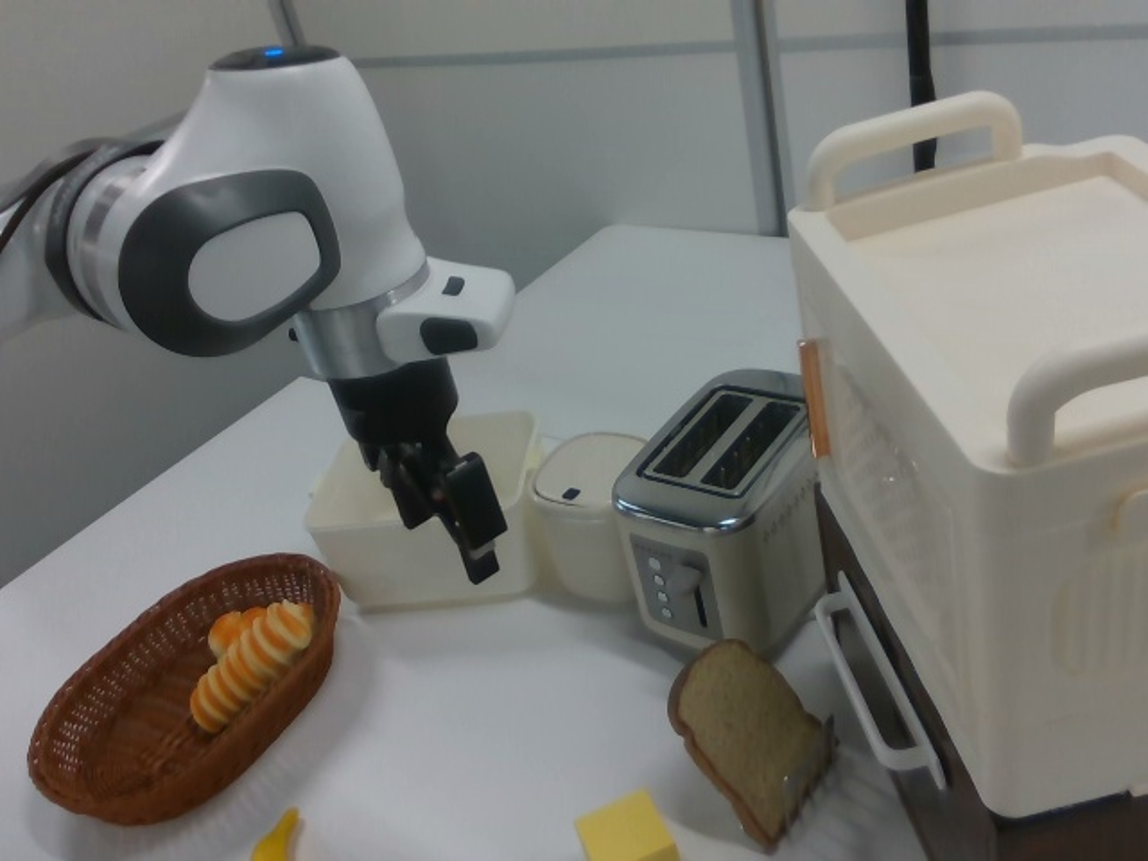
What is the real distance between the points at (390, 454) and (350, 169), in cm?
20.7
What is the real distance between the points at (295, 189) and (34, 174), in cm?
16.8
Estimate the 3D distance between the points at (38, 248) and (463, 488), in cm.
26.9
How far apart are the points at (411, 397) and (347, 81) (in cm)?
18.5
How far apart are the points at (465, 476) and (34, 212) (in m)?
0.277
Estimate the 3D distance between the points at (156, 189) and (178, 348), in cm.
7.9
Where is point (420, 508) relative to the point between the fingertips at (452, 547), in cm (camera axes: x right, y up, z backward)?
-2.6, 2.6, -2.6
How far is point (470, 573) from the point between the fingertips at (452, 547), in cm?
5.2
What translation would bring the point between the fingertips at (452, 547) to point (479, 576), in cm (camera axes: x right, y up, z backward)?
2.3, -1.4, 4.6
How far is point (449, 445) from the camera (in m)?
0.682
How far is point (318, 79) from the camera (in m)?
0.554
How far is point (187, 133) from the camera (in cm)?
54.5
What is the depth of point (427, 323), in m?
0.618
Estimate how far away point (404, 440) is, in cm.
66.7
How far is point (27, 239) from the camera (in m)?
0.586
